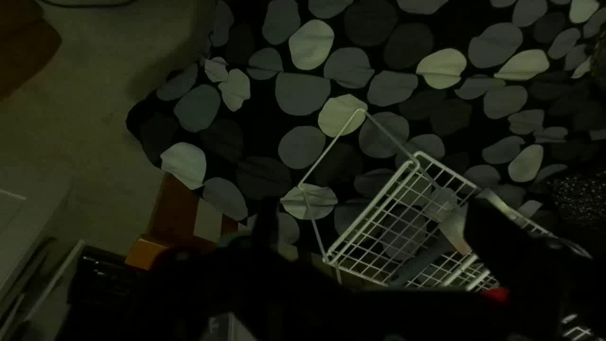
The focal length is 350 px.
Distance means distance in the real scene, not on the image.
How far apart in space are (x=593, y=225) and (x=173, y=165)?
0.91m

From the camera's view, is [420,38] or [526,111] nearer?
[420,38]

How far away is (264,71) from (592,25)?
0.56m

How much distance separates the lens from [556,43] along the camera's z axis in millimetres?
595

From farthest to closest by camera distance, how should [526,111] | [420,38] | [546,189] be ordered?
[546,189] > [526,111] > [420,38]

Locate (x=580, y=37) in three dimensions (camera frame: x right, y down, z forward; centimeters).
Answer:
(47.2, -23.2, 59.7)

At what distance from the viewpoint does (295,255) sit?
82.7cm

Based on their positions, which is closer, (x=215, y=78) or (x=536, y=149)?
(x=215, y=78)

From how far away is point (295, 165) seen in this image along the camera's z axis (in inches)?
26.66

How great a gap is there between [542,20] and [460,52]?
138 mm

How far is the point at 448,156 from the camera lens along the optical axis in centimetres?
70.4

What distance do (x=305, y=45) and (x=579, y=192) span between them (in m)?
0.66

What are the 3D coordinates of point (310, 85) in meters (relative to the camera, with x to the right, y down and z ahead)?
(0.009, -0.147, 0.589)

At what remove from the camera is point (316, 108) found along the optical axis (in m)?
0.61

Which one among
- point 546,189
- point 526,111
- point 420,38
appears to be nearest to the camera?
point 420,38

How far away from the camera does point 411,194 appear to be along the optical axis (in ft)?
2.30

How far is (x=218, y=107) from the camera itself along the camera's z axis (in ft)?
2.05

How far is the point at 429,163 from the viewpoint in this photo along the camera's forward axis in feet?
2.28

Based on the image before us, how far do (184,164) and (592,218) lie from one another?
2.847 feet

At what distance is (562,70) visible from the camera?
628mm

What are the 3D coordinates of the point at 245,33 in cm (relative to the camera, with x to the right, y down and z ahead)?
(-9.6, -22.5, 56.5)

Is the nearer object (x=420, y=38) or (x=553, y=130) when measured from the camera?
(x=420, y=38)

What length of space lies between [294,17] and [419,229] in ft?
1.55
